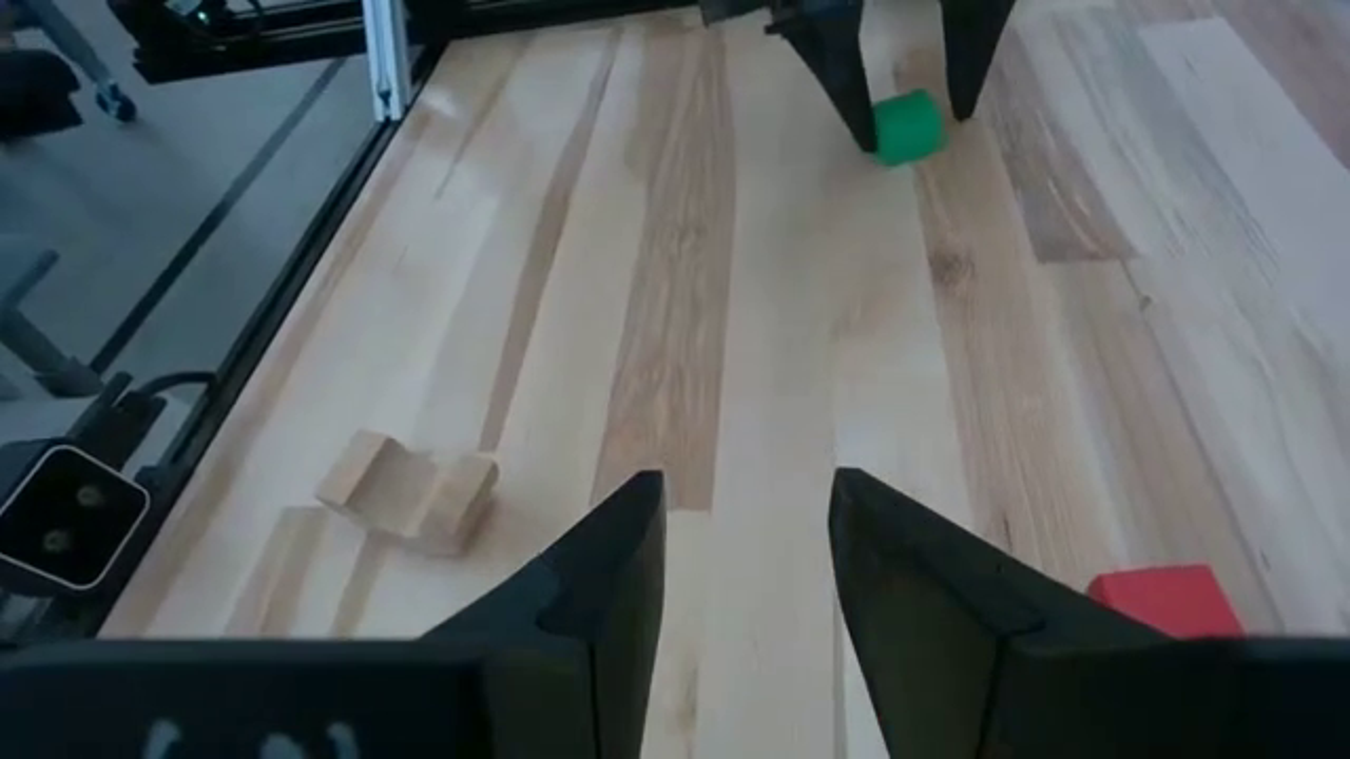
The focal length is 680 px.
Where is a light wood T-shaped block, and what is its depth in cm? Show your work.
Pixel: (414, 498)
Endpoints: (334, 464), (482, 514)
Size in the image = √((482 − 334)² + (514 − 464)²) = 156 px
True size ≈ 5.7 cm
Depth = focal length × true size / size in the image = 680 × 5.7 / 156 = 24.8 cm
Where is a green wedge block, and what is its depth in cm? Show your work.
Pixel: (912, 135)
Endpoints: (898, 95), (914, 159)
Size in the image = √((914 − 898)² + (159 − 95)²) = 66 px
True size ≈ 3.2 cm
Depth = focal length × true size / size in the image = 680 × 3.2 / 66 = 33.0 cm
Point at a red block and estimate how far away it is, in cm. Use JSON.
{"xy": [1169, 597], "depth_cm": 18.5}
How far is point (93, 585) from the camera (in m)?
0.25
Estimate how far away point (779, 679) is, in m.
0.20
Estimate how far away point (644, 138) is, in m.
0.40
